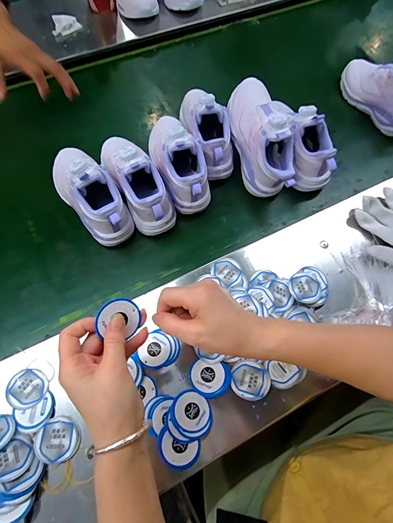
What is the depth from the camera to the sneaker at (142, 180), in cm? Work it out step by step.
Edges: (112, 137), (165, 232)
Physical span across the view ~ 18.3 cm
Apparent span = sqrt((165 - 112)**2 + (232 - 137)**2) = 109 px
Focal length ~ 300 px
Depth = focal length * physical span / apparent span = 300 * 18.3 / 109 = 50.4 cm
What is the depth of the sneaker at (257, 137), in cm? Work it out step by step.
Edges: (248, 78), (277, 194)
Physical span across the view ~ 20.6 cm
Apparent span = sqrt((277 - 248)**2 + (194 - 78)**2) = 120 px
Depth = focal length * physical span / apparent span = 300 * 20.6 / 120 = 51.5 cm
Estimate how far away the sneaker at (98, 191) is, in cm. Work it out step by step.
Edges: (58, 151), (129, 238)
Physical span across the view ~ 18.4 cm
Apparent span = sqrt((129 - 58)**2 + (238 - 151)**2) = 112 px
Depth = focal length * physical span / apparent span = 300 * 18.4 / 112 = 49.3 cm
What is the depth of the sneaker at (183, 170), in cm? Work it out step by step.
Edges: (159, 118), (204, 209)
Physical span across the view ~ 17.7 cm
Apparent span = sqrt((204 - 159)**2 + (209 - 118)**2) = 102 px
Depth = focal length * physical span / apparent span = 300 * 17.7 / 102 = 52.1 cm
